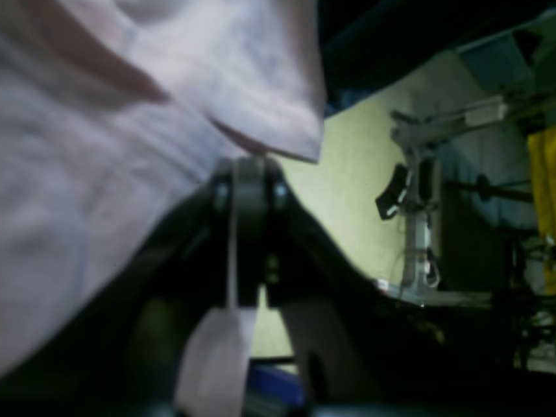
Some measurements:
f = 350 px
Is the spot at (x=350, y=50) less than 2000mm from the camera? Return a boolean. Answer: true
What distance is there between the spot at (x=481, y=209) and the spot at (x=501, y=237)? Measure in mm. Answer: I'd say 414mm.
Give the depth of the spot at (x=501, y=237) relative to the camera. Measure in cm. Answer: 289.3cm or so.
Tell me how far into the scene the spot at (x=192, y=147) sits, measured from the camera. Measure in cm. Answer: About 14.0cm.
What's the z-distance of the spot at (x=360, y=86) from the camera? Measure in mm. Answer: About 826mm.
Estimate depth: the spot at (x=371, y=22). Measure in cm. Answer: Close to 67.9cm.
